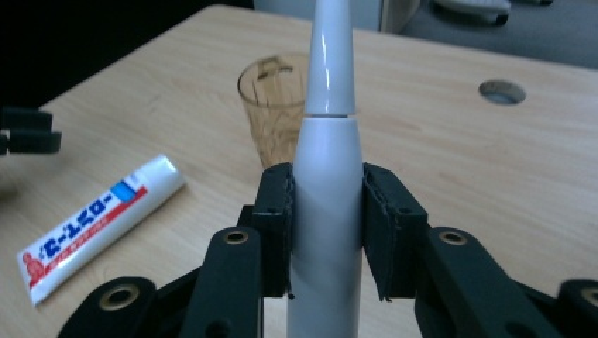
The toothpaste tube near column 57, row 255 less wide than 10 cm? Reply YES or NO. YES
How far is the white electric toothbrush near column 329, row 164 from where the picture was taken? 8.9 cm
Estimate, in the real 3D scene, the distance from the white electric toothbrush near column 329, row 164 to the toothpaste tube near column 57, row 255. 27.8 cm
